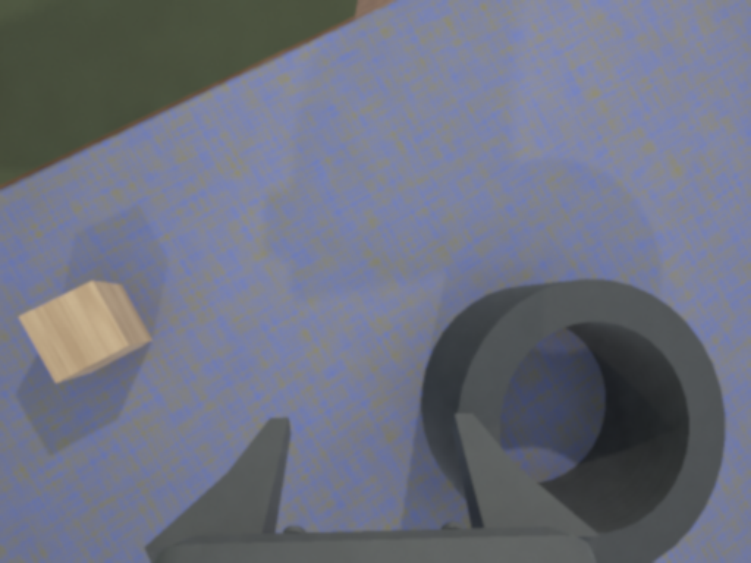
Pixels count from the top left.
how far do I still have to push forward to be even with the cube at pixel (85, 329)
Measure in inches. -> 1.0 in
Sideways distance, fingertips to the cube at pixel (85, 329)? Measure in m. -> left 0.100 m
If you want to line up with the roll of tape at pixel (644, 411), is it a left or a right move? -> right
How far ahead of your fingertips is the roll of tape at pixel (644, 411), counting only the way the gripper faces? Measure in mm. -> 31 mm
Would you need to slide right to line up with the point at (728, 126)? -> yes
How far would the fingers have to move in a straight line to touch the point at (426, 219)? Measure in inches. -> 3.9 in
